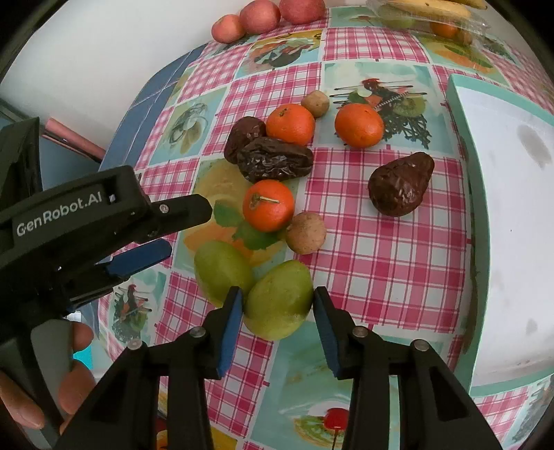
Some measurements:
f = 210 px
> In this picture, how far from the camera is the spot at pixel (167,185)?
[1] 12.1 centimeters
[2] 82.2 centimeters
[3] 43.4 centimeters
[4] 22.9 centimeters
4
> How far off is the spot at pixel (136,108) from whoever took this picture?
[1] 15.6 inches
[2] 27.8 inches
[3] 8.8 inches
1
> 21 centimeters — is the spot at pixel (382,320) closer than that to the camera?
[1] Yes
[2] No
1
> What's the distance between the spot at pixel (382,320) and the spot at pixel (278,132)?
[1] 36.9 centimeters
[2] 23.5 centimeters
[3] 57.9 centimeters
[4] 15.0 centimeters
4
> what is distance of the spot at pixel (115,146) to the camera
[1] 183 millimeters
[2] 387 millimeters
2
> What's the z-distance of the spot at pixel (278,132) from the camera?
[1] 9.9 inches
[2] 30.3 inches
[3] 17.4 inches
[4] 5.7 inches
4
